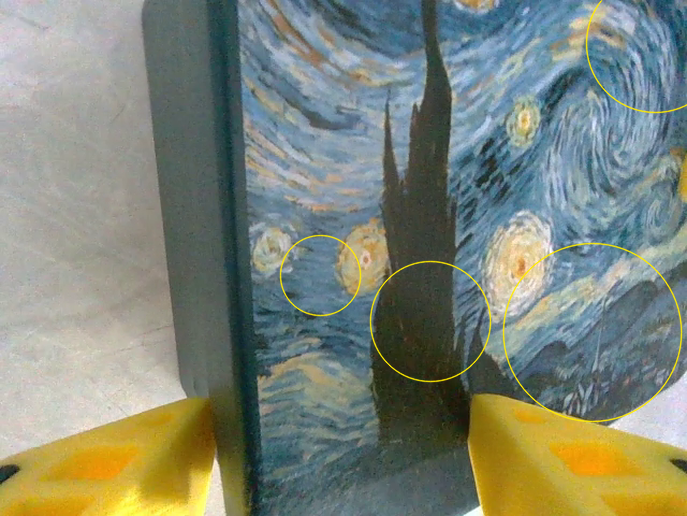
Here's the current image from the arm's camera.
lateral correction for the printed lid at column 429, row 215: Right
